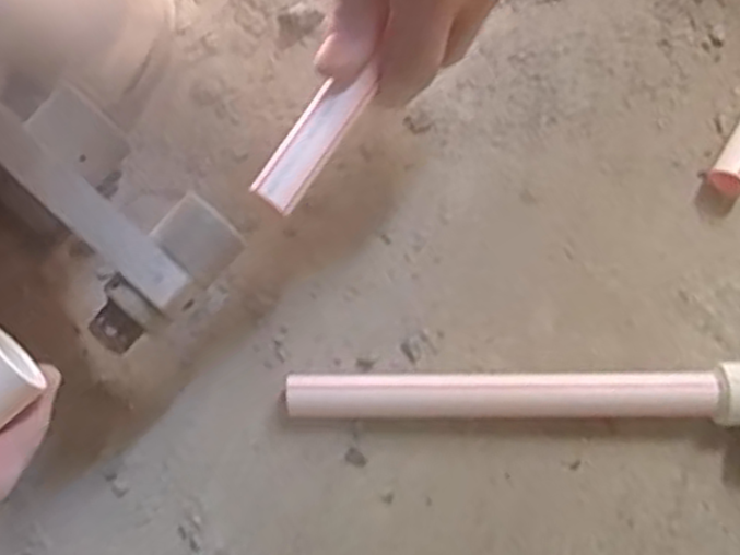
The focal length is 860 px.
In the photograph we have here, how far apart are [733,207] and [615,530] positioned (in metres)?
0.18

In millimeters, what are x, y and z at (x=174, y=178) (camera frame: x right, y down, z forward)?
(-106, -54, 464)

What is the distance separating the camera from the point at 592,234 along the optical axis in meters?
0.46

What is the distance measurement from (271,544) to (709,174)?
11.64 inches

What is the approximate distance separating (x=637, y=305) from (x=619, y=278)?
0.02 m

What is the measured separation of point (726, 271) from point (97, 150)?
318mm

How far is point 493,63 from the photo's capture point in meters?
0.49

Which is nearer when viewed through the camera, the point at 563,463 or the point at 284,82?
the point at 563,463

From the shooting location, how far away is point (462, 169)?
465mm

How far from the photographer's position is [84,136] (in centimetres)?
37.2

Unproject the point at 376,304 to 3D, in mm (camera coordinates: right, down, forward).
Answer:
(3, 14, 441)

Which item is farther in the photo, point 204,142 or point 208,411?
point 204,142

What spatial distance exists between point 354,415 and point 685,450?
16.2cm

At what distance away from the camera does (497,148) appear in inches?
18.46

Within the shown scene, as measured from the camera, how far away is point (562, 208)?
457mm

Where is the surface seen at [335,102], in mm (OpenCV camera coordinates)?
(-15, -75, 367)

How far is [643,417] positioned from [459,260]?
4.69 inches

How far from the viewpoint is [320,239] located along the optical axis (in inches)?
17.94

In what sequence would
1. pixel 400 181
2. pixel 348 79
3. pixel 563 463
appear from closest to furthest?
pixel 348 79 → pixel 563 463 → pixel 400 181

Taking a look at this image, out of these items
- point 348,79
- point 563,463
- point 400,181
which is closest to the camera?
point 348,79

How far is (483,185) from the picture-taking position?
461 mm

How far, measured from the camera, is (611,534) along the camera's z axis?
0.41m
